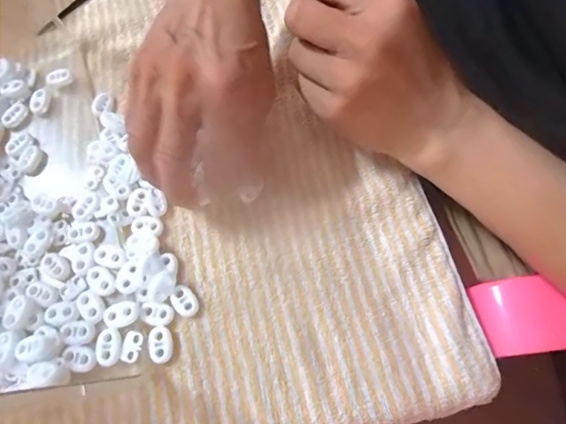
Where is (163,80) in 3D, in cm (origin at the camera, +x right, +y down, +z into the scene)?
(-6.7, -7.4, 22.7)

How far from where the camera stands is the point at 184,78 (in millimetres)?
221

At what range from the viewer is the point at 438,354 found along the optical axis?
26.1 centimetres

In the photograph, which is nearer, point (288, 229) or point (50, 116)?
point (288, 229)

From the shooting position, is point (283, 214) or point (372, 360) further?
point (283, 214)

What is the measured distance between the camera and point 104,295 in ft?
0.856

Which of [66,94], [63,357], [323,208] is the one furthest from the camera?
[66,94]

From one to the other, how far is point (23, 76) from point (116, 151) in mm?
114

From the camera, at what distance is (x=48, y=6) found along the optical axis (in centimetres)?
36.4

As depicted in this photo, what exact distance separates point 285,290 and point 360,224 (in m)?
0.071

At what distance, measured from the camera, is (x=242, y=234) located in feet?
0.950

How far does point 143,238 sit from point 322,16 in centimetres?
18.3

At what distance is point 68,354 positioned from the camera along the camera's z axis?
0.817 feet

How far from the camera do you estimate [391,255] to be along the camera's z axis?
0.285m

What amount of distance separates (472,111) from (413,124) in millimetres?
35

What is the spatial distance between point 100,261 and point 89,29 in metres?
0.219

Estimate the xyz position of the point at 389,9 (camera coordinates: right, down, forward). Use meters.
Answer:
(0.057, -0.109, 0.223)

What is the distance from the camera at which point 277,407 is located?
25.0 cm

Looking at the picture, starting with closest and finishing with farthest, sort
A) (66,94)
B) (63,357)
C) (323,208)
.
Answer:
1. (63,357)
2. (323,208)
3. (66,94)

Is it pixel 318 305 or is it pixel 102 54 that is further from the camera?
pixel 102 54

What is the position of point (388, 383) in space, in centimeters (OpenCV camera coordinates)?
(6.5, 10.5, 25.6)

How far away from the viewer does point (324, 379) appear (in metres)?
0.255

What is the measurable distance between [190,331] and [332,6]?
0.722 feet
